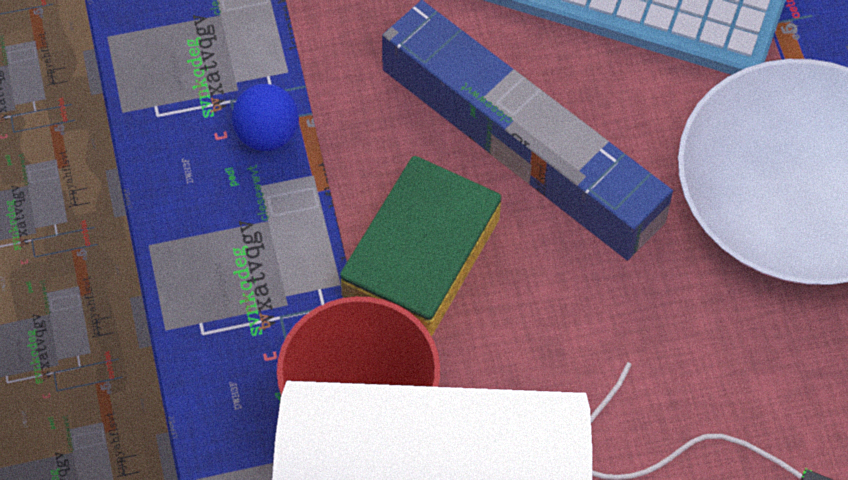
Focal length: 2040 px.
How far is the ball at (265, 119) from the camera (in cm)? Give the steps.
True size ≈ 4.2 cm
Edge pixels: (265, 84), (265, 150)
Apparent size = 150 − 84 = 66 px
Distance from the camera = focal length × true size / apparent size = 2040 × 4.2 / 66 = 129.8 cm
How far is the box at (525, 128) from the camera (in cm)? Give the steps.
True size ≈ 21.4 cm
Edge pixels: (393, 25), (656, 230)
Apparent size = √((656 − 393)² + (230 − 25)²) = 333 px
Distance from the camera = focal length × true size / apparent size = 2040 × 21.4 / 333 = 131.1 cm
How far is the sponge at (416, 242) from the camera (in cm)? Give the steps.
True size ≈ 6.7 cm
Edge pixels: (374, 218), (468, 272)
Apparent size = √((468 − 374)² + (272 − 218)²) = 108 px
Distance from the camera = focal length × true size / apparent size = 2040 × 6.7 / 108 = 126.6 cm
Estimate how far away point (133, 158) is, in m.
1.31
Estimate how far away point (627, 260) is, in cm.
127.8
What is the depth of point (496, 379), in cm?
124.0
